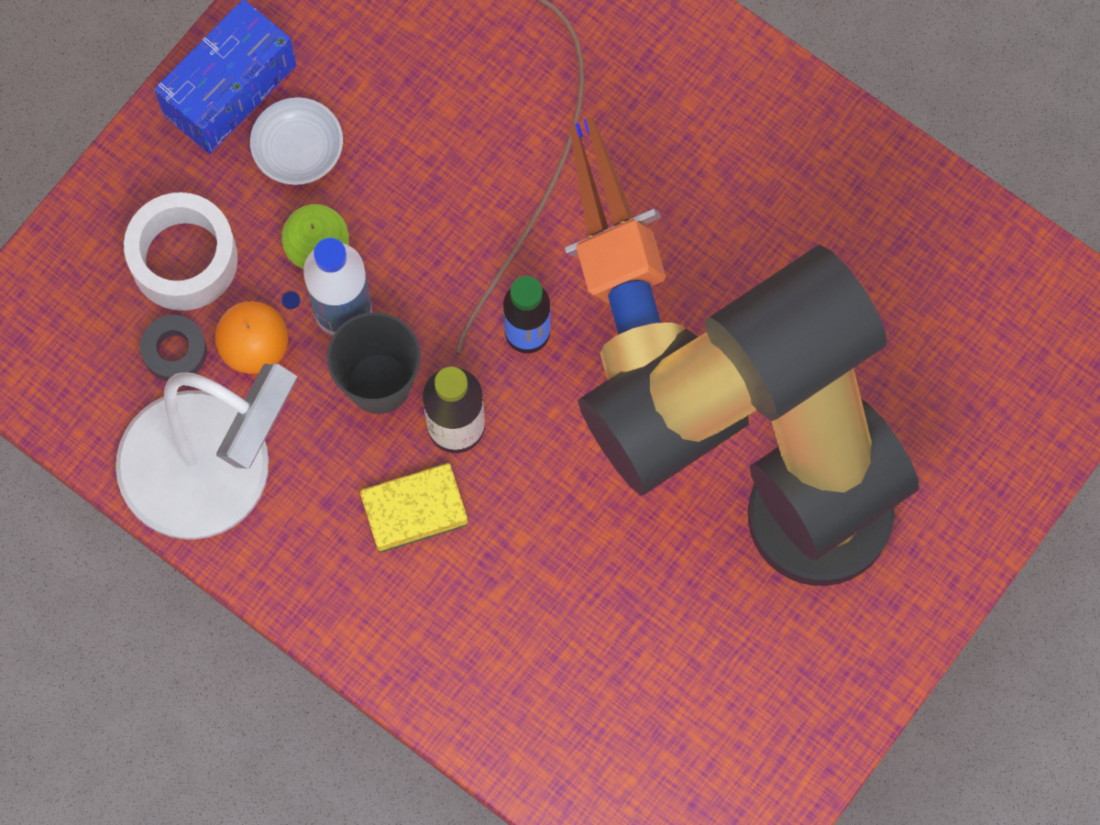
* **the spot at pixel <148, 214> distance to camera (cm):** 281
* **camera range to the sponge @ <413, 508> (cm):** 275
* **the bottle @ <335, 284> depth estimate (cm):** 269
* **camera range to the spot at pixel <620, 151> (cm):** 288
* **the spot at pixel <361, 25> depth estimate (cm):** 291
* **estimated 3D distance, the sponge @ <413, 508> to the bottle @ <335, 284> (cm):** 23
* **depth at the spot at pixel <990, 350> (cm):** 282
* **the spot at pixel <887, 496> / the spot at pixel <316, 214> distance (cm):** 63
